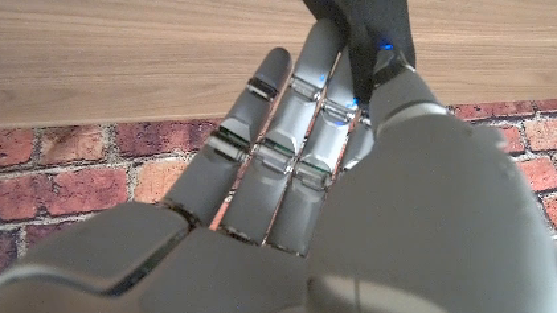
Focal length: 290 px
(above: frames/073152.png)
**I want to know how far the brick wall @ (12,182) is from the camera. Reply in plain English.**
The distance between the camera and the brick wall @ (12,182) comes out to 46 cm.

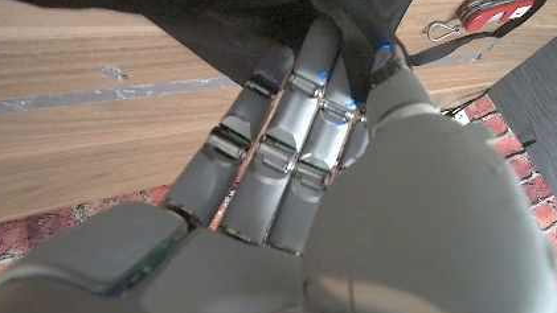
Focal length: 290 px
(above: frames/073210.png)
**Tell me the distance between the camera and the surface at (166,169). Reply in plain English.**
The depth of the surface at (166,169) is 51 cm.

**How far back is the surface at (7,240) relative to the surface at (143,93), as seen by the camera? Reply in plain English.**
The camera's distance to the surface at (7,240) is greater than its distance to the surface at (143,93) by 15 cm.

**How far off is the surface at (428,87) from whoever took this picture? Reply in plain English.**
In this image, the depth of the surface at (428,87) is roughly 59 cm.

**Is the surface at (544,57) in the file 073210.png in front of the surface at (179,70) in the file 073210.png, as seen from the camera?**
No

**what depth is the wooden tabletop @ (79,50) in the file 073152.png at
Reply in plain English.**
Looking through the camera, the wooden tabletop @ (79,50) in the file 073152.png is about 32 cm away.

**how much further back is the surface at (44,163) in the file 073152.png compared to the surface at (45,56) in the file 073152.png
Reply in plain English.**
Behind the surface at (45,56) in the file 073152.png, at a greater camera distance, sits the surface at (44,163) in the file 073152.png, by 14 cm.

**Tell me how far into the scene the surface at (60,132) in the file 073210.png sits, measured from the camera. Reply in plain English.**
By my estimate, the surface at (60,132) in the file 073210.png is 35 cm from the camera.

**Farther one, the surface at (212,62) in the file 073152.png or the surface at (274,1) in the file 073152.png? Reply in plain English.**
Looking at the surface at (212,62) in the file 073152.png and the surface at (274,1) in the file 073152.png, the one further back is the surface at (212,62) in the file 073152.png.

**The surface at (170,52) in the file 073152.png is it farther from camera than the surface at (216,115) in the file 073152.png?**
No

